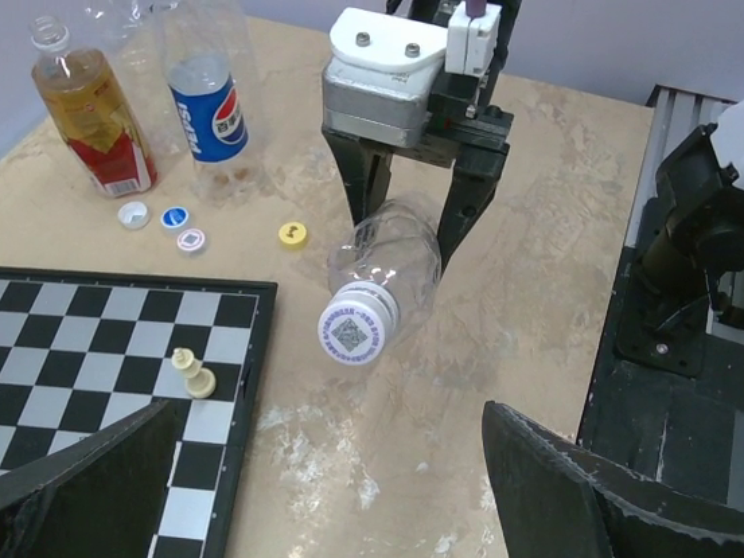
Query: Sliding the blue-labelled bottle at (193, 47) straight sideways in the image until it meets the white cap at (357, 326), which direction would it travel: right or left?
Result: Right.
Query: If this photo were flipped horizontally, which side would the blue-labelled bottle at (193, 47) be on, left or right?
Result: Right.
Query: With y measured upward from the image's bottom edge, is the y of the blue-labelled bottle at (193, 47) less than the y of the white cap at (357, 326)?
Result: No.
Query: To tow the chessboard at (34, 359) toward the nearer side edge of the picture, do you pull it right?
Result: No.
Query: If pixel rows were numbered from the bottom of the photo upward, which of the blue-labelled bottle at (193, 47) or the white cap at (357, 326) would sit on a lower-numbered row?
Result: The white cap.
